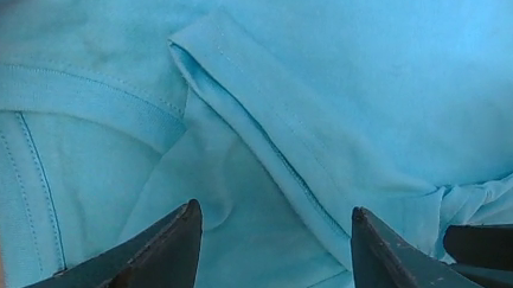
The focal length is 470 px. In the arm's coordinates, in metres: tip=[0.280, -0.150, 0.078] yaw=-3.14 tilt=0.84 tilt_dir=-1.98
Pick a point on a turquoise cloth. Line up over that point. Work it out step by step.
Turquoise cloth: at (288, 50)
Going straight down, the gripper lands at: (225, 185)
Gap right in the picture ≈ 0.032 m
Gap up in the picture ≈ 0.060 m
Picture right, in the arm's axes = (cos(yaw), sin(yaw)) = (cos(-3.14), sin(-3.14)) = (-1.000, -0.002)
Picture up, in the arm's axes = (-sin(yaw), cos(yaw)) = (0.002, -1.000)
Move = gap right * picture right + gap up * picture up = 0.032 * (-1.000, -0.002) + 0.060 * (0.002, -1.000) = (-0.032, -0.060) m
Target = tip + move = (0.280, -0.150) + (-0.032, -0.060) = (0.248, -0.210) m
Distance to move = sqrt((-0.032)^2 + (-0.060)^2) = 0.068 m
Already lined up (within 0.02 m)? 0.068 >= 0.02, so no
